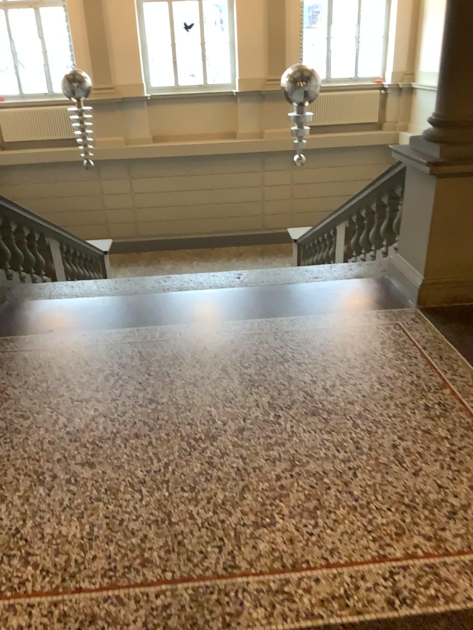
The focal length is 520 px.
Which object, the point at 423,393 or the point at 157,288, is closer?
the point at 423,393

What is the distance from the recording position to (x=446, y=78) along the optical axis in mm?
3000

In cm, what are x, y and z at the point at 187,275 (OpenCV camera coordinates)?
(-38, -25, 407)

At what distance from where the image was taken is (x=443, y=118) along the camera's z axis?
9.98ft

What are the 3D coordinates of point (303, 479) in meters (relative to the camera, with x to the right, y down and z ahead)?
(0.26, 0.66, 2.01)

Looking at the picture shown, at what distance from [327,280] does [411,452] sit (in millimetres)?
1890

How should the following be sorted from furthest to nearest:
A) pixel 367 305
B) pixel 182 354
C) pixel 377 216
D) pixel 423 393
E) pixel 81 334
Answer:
pixel 377 216 → pixel 367 305 → pixel 81 334 → pixel 182 354 → pixel 423 393

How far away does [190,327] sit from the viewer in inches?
127

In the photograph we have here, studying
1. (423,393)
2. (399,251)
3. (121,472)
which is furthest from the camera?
(399,251)

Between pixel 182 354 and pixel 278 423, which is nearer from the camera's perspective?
pixel 278 423

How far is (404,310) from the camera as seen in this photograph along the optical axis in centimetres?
335

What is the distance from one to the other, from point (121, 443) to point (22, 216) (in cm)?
302

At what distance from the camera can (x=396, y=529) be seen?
5.84ft

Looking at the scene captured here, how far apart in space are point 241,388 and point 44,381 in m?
1.03

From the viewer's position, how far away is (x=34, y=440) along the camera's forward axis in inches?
90.4

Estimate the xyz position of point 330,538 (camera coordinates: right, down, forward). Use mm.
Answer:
(317, 774, 1754)

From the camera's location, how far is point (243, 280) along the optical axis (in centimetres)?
392

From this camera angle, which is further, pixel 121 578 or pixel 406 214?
pixel 406 214

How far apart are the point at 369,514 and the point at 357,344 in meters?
1.26

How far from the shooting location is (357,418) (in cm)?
235

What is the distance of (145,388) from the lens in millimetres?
2625

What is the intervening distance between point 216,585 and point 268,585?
0.16 meters

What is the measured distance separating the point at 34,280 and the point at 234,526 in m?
2.97
